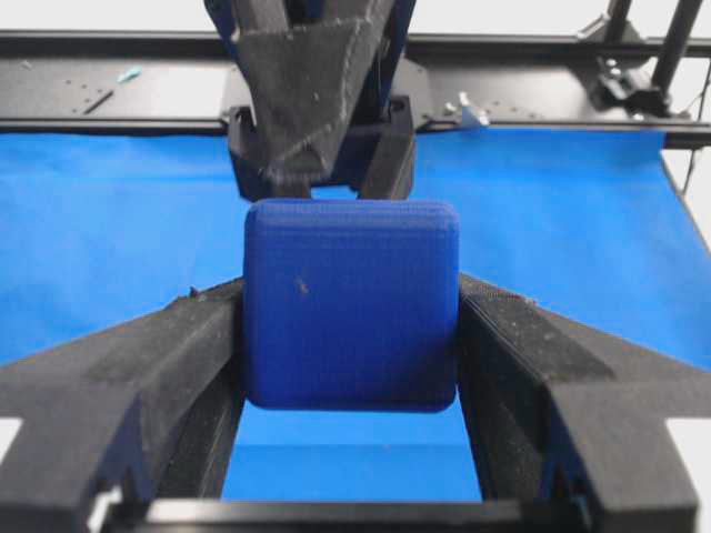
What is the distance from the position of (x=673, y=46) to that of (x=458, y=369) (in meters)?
0.661

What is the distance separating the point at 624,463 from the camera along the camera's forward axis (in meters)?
0.080

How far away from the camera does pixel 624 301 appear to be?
1.724 feet

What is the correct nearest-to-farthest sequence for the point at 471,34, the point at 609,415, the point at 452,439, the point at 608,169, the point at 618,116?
the point at 609,415, the point at 452,439, the point at 608,169, the point at 618,116, the point at 471,34

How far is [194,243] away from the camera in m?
0.556

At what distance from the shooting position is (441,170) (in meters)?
0.622

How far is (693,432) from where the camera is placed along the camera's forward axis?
87mm

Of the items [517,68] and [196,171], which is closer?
[196,171]

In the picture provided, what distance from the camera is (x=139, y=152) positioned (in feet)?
2.050

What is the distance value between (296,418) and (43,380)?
36.5 cm

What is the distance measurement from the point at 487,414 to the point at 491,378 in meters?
0.013

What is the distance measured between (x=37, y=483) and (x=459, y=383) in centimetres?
9.3

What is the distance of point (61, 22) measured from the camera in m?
0.804

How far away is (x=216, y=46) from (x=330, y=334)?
0.672 metres

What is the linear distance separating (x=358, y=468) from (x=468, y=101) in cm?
36.7

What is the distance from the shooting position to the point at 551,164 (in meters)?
0.631

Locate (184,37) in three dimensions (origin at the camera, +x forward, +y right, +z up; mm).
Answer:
(754, -169, 241)

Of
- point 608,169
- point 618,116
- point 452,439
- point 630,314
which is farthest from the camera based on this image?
point 618,116

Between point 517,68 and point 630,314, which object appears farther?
point 517,68

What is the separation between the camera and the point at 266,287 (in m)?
0.141

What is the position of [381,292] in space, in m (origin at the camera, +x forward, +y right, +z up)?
(0.141, 0.008, -0.006)

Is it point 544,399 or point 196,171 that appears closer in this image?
point 544,399

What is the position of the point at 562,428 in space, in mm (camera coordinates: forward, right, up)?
(90, 28, -21)
